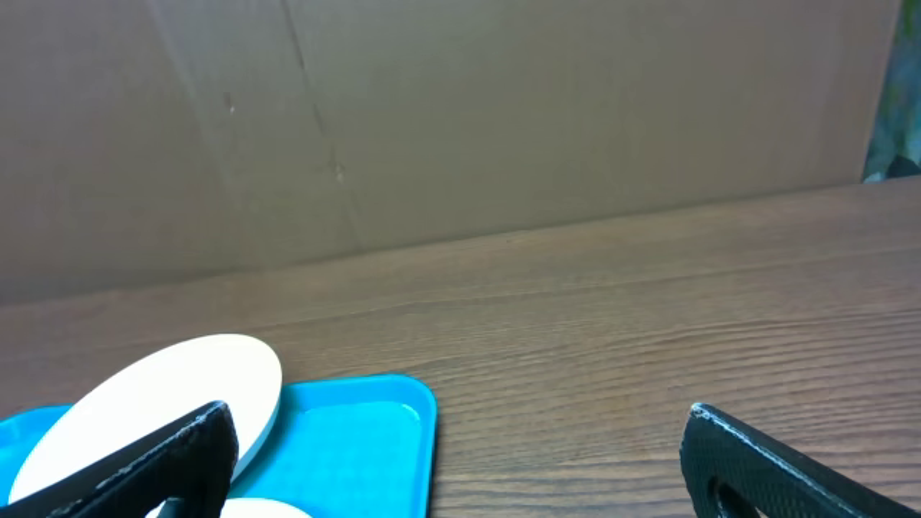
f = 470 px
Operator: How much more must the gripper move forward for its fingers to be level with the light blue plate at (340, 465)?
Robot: roughly 16.2 cm
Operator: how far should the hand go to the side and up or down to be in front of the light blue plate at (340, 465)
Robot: left 8.2 cm / down 19.5 cm
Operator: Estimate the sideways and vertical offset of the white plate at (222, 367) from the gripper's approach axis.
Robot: left 21.0 cm / down 18.9 cm
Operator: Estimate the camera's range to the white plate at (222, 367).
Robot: roughly 41.3 cm
